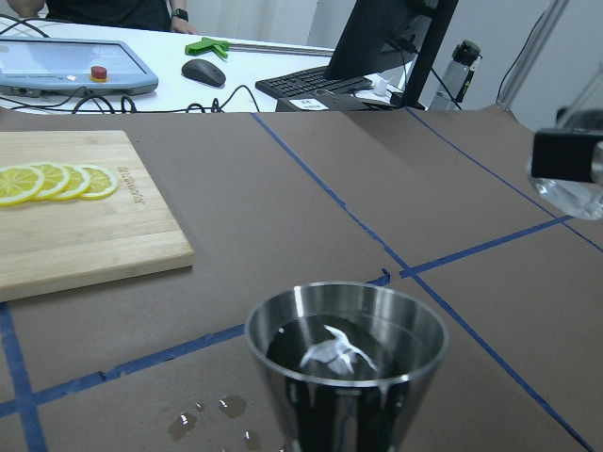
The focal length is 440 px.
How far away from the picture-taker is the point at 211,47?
4.026 feet

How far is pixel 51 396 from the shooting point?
11.68 inches

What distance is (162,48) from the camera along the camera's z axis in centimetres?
114.6

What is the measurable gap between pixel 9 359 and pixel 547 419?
1.481ft

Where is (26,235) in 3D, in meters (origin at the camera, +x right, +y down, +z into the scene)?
(-0.238, 0.006, 0.377)

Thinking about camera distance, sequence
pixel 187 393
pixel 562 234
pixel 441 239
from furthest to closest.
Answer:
pixel 562 234 > pixel 441 239 > pixel 187 393

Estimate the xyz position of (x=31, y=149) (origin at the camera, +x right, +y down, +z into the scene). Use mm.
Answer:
(-292, -86, 472)

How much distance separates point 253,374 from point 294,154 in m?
0.40

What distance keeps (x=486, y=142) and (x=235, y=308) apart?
788 millimetres

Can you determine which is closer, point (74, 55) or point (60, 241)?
point (60, 241)

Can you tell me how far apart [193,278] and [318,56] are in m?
1.25

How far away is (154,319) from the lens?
368 mm

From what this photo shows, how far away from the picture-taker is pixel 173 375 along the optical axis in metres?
0.33

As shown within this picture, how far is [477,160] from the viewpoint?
0.87 metres

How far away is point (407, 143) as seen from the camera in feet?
2.75

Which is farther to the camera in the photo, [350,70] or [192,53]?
[192,53]

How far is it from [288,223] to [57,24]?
0.94 meters

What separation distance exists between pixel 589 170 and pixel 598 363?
394mm

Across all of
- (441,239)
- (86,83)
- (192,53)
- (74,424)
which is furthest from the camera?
(192,53)

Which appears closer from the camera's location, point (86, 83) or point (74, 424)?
point (74, 424)

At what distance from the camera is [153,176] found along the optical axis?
1.727 feet

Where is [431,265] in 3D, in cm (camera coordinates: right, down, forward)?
(16.2, 4.6, 54.6)

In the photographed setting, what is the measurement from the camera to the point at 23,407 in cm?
28.6
